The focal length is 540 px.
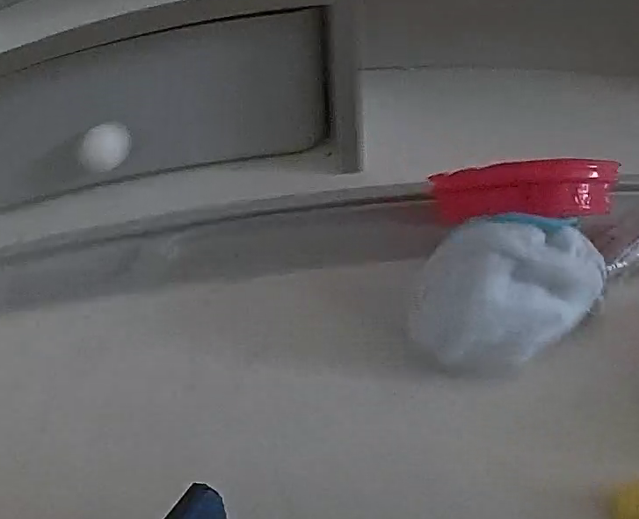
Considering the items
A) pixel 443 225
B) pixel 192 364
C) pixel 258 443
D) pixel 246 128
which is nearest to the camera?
pixel 258 443

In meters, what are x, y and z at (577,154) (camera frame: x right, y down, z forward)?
(0.148, -0.066, 0.288)

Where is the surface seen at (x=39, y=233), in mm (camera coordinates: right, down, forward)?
(-161, -20, 281)

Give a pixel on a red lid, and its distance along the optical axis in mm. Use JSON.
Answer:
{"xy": [526, 188], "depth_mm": 190}

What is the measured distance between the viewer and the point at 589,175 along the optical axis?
19.0cm

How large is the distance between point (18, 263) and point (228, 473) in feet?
0.609

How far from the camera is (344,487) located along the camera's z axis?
0.157 metres

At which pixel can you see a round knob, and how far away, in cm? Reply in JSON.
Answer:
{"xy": [106, 144], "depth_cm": 26.5}

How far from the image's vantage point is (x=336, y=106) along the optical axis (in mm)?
256

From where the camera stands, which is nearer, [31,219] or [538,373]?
[538,373]

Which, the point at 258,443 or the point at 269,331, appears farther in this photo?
the point at 269,331

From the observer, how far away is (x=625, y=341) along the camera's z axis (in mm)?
185

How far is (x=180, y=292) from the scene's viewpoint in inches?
9.22

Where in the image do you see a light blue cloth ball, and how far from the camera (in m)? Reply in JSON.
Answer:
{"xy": [505, 301], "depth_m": 0.164}

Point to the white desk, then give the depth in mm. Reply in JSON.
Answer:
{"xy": [348, 469], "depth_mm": 162}

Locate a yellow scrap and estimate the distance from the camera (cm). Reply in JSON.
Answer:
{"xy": [638, 505], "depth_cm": 12.8}

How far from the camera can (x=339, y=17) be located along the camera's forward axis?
0.739 feet

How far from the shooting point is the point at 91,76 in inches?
9.92

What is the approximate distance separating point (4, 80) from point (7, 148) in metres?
0.044

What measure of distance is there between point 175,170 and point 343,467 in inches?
8.01

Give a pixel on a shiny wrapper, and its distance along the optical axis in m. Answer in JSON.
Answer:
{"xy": [638, 245], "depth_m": 0.211}

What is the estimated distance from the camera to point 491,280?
0.535 feet

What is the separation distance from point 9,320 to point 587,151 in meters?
0.331
